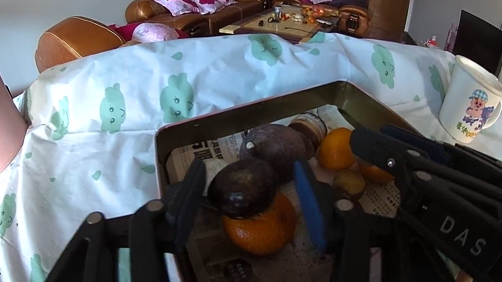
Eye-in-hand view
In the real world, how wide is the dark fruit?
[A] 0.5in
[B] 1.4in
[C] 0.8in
B
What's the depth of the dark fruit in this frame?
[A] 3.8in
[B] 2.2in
A
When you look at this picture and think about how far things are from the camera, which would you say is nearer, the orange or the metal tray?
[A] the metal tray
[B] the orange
B
